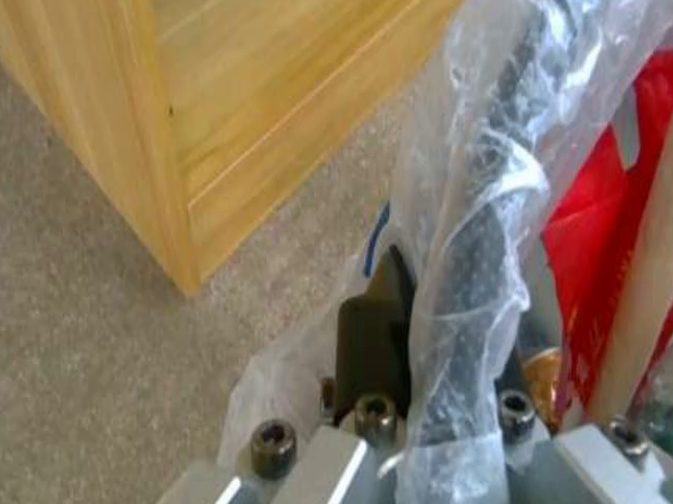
Is the point at (46, 27) further away from the camera than the point at (131, 54)? -> yes
Next, the distance between the point at (446, 484) and the point at (60, 47). Tell me briefly. -> Looks like 40.3cm.
What's the range from the camera to the point at (60, 47)? Tell me briefly. -> Roughly 39.5cm from the viewpoint.
Please verify whether the lens is less than 12cm from the point at (446, 484). -> yes
Please tell me the depth of the point at (259, 114) as seen from the camera. Tell me briefly. -> Somewhere near 43.6cm.
i need the depth for the point at (91, 396)
Answer in a sentence. -> It's about 41.3cm away.
What's the range from the camera to the point at (22, 397)? Tell me briefly. -> 40.8cm from the camera.
